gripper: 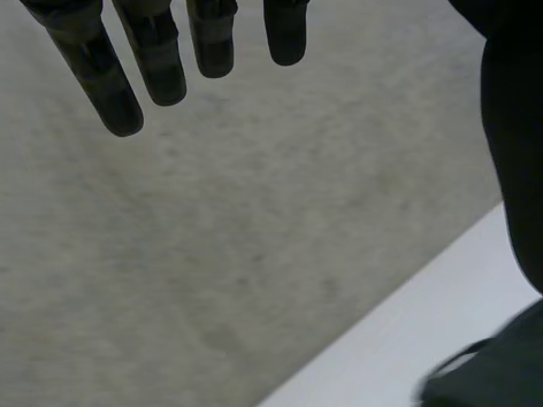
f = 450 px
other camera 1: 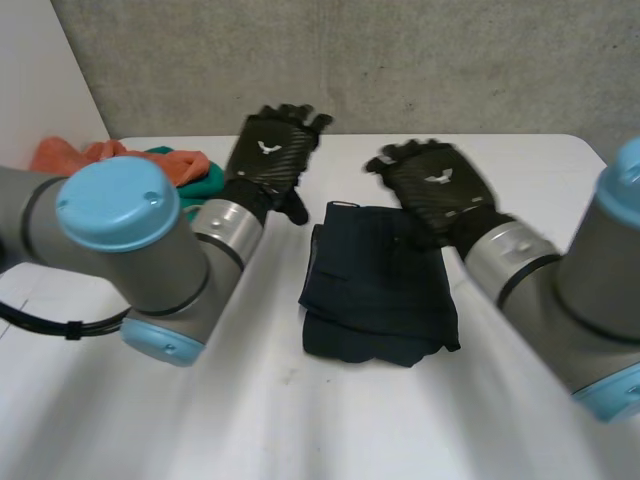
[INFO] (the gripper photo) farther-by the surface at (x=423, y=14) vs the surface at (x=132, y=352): 32.0 cm
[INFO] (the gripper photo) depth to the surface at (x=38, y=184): 56.6 cm
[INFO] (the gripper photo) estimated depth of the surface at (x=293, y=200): 68.8 cm
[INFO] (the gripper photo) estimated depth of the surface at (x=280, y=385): 61.6 cm
